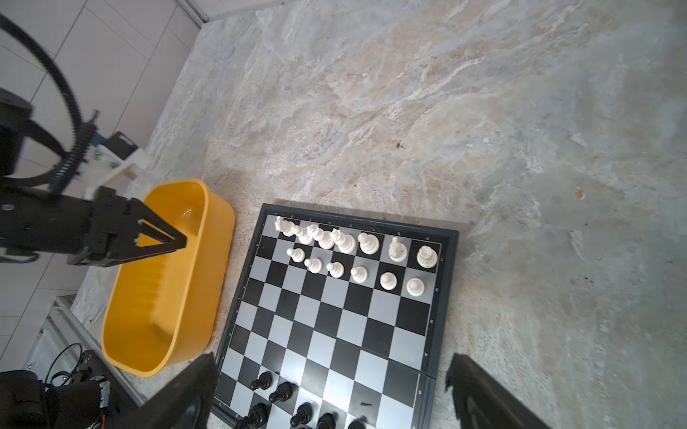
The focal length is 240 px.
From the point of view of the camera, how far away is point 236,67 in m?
0.505

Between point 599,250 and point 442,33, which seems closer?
point 599,250

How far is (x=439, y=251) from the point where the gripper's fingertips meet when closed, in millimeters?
177

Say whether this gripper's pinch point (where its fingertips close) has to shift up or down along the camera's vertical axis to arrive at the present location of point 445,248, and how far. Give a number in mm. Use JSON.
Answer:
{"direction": "up", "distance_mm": 34}

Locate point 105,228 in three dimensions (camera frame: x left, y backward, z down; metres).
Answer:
(0.231, -0.247, -0.003)

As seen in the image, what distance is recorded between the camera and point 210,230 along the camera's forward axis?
32.6cm

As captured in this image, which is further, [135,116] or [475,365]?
[135,116]

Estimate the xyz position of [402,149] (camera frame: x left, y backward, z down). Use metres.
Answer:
(-0.090, -0.301, -0.095)

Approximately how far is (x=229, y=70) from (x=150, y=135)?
0.295 meters

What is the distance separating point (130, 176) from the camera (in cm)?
30.9

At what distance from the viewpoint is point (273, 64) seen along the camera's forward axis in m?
0.456

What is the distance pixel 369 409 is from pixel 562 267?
0.208 metres

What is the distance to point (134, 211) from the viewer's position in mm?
275

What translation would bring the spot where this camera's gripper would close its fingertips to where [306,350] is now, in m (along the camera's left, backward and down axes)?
(0.025, -0.167, 0.070)

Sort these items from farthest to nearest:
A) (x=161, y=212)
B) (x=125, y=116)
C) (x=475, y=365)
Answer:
(x=125, y=116) → (x=161, y=212) → (x=475, y=365)

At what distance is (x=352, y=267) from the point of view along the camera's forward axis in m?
0.240

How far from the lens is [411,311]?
23.0 cm

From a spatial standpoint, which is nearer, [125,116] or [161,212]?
[161,212]

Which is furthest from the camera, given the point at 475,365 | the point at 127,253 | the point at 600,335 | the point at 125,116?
the point at 125,116

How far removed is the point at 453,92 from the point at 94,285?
73.5 centimetres

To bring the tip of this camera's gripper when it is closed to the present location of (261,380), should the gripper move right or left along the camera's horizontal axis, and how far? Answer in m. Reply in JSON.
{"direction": "left", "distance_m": 0.076}

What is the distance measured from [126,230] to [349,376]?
0.913 feet

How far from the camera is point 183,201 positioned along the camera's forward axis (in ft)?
1.376

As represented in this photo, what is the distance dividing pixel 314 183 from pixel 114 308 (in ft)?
1.117

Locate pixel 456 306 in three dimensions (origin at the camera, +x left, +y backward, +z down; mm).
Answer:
(-122, -234, 69)

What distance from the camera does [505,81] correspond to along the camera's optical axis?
27.1cm

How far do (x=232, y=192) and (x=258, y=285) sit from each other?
0.583ft
